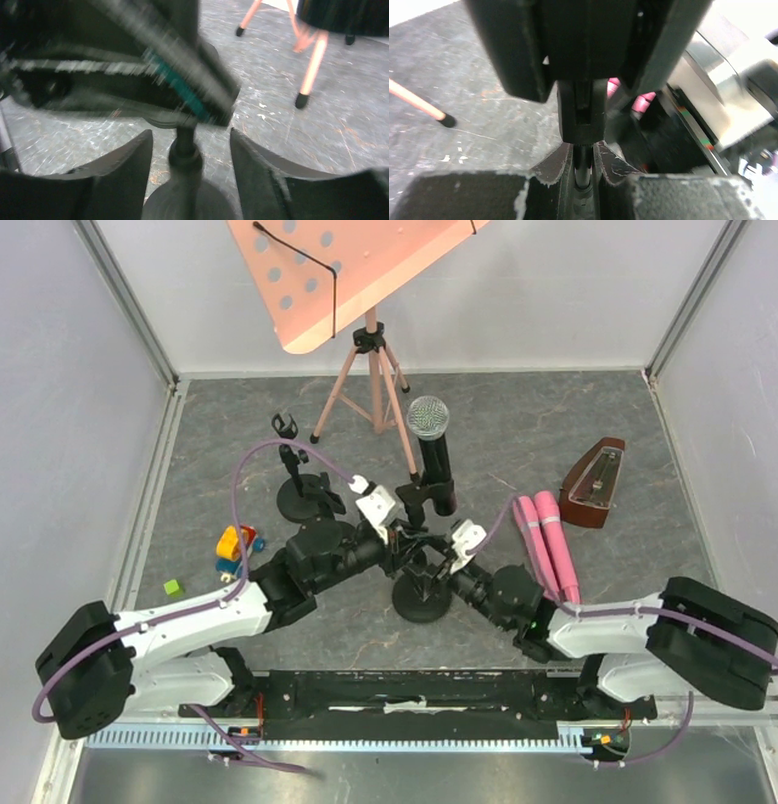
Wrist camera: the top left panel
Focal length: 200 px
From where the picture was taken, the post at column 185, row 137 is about 11cm away.
